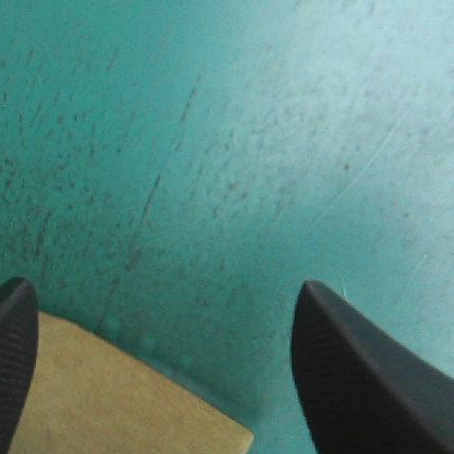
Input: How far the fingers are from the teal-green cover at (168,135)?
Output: roughly 5.8 in
